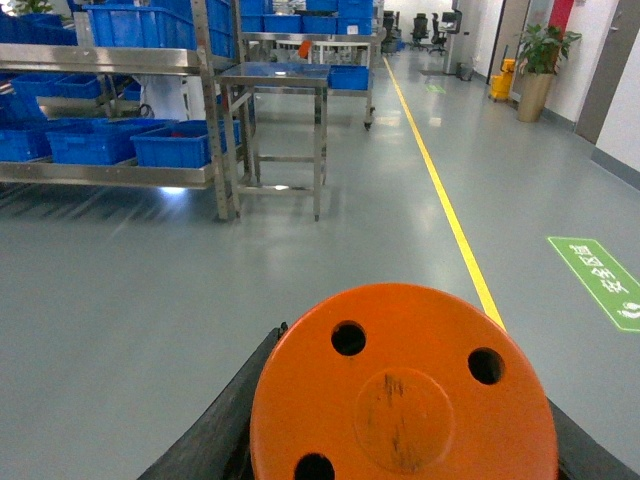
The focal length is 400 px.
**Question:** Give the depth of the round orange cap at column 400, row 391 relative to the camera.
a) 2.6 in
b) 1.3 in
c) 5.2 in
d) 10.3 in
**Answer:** a

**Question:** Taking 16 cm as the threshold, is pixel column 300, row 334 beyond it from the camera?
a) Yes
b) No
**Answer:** b

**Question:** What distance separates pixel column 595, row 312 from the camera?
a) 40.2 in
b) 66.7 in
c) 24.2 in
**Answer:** b

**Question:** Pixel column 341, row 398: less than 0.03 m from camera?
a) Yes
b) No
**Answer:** b

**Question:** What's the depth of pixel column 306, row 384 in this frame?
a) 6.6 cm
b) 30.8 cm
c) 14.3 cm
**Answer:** a

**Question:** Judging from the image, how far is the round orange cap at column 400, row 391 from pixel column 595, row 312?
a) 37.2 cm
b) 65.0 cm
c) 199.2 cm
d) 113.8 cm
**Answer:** c

